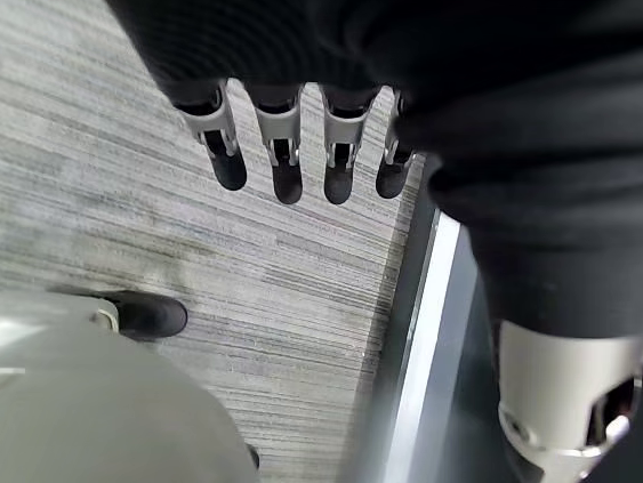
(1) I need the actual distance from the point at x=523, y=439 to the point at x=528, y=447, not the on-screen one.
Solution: 0.002 metres
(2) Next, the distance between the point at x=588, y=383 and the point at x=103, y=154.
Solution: 0.562 metres
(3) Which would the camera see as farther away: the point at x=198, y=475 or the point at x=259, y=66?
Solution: the point at x=198, y=475
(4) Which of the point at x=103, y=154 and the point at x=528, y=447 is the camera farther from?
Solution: the point at x=103, y=154
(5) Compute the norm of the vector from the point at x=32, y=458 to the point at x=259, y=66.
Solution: 0.160 metres
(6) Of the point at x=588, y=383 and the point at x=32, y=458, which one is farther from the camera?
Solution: the point at x=32, y=458
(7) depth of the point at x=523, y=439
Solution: 0.077 metres
